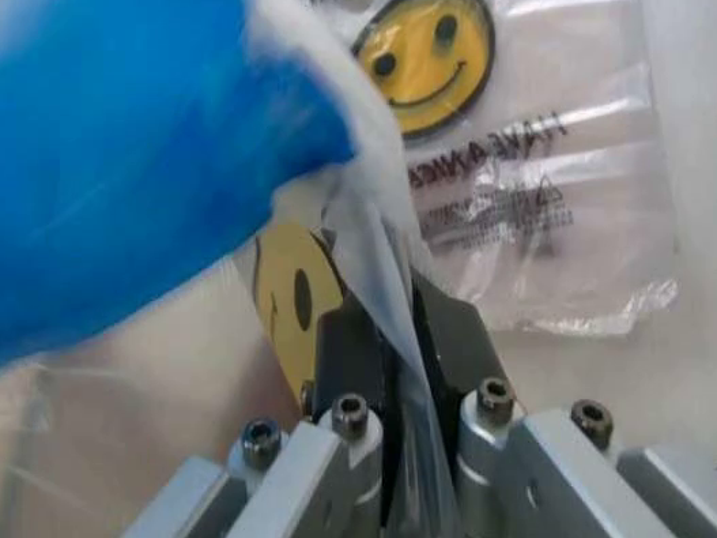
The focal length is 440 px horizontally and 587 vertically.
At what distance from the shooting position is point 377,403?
0.094m

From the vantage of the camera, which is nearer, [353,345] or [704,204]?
[353,345]

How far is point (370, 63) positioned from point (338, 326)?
0.308 m

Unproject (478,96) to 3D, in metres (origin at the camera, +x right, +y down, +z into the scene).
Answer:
(0.096, -0.104, 0.364)

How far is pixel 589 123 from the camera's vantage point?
321mm

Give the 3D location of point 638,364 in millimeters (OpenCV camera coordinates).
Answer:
(258, 66, 413)

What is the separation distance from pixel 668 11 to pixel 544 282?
16.1 cm

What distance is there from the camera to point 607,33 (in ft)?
0.980

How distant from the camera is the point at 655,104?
0.993ft

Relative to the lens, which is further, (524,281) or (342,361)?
(524,281)

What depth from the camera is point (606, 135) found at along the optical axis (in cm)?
31.7

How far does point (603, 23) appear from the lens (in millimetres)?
298

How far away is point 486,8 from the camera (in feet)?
1.102

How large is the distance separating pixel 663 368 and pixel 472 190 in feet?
0.697

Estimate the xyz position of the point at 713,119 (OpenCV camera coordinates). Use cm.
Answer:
(25.0, -7.9, 32.3)

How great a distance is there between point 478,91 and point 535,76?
4.5 cm

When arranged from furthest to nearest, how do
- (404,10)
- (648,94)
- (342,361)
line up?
(404,10) → (648,94) → (342,361)

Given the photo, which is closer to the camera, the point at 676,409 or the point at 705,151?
the point at 705,151

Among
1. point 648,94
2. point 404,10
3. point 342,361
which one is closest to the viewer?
point 342,361

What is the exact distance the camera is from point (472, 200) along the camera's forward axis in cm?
39.0

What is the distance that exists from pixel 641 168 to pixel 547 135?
0.064 meters

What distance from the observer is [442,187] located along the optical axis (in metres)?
0.399

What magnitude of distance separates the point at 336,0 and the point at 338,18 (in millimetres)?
10
